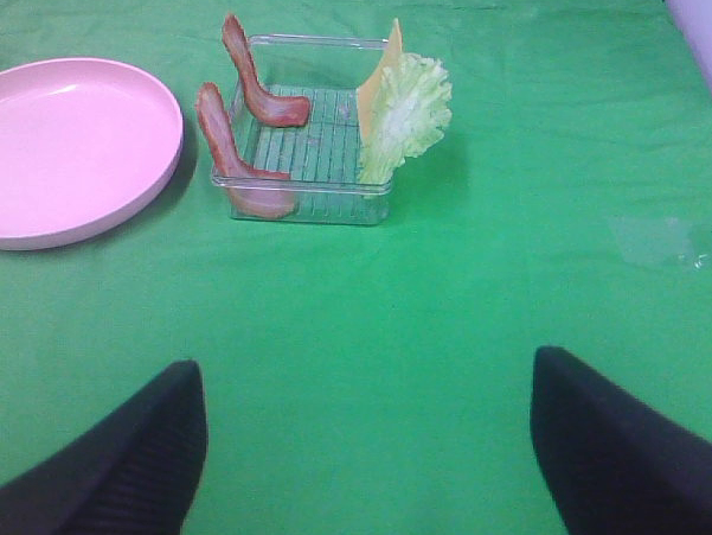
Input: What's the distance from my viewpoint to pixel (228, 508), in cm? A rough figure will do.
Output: 33
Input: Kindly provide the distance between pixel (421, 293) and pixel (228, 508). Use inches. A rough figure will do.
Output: 7
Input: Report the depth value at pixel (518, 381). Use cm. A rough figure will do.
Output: 38
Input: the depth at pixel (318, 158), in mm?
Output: 503
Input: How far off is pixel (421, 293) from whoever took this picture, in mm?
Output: 422
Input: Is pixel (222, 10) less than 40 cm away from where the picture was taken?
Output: No
